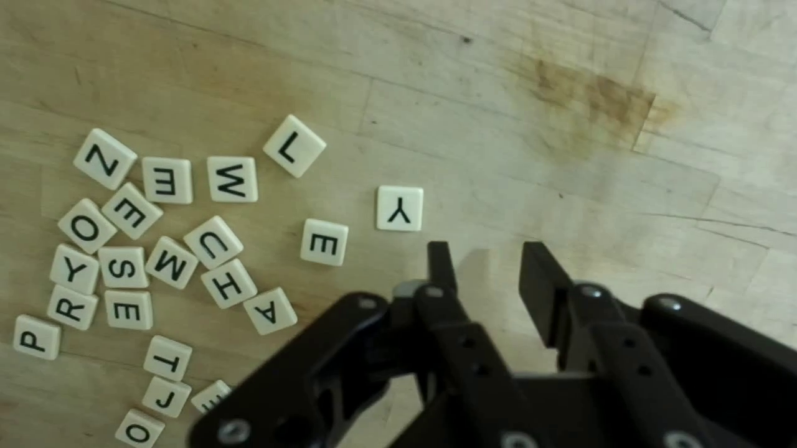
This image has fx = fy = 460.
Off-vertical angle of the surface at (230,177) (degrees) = 89
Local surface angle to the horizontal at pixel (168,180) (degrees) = 1
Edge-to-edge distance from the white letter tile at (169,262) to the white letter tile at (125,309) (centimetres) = 1
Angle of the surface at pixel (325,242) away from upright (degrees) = 88
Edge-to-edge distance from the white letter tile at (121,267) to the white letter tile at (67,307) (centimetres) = 1
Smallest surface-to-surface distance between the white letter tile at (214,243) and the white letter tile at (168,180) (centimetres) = 1
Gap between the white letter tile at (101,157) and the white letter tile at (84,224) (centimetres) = 1
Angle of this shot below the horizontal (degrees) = 71
